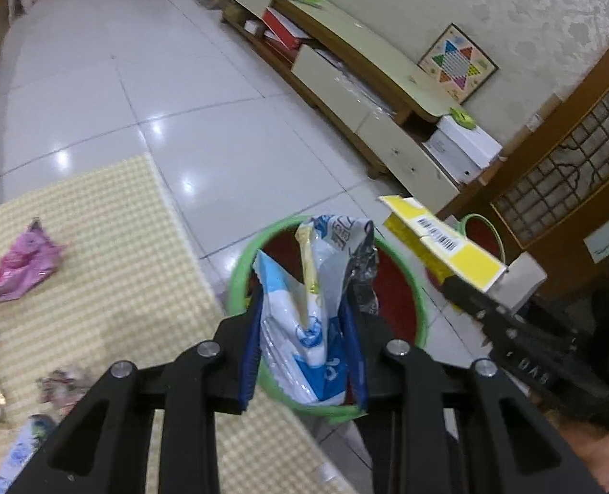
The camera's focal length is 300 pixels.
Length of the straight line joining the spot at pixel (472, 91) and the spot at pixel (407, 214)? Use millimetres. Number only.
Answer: 1230
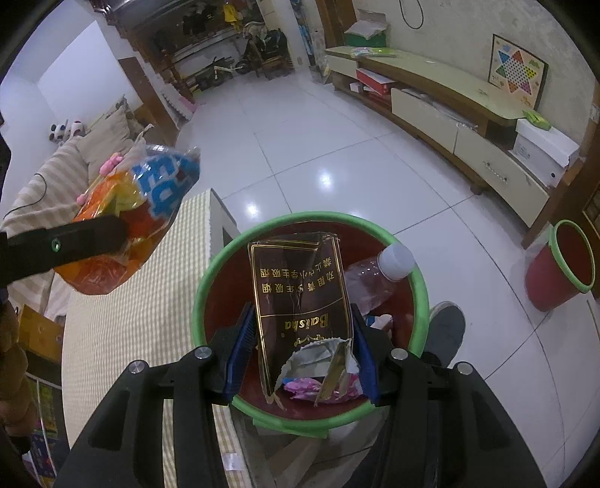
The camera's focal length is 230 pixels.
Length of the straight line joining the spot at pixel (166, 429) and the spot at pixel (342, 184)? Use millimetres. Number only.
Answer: 990
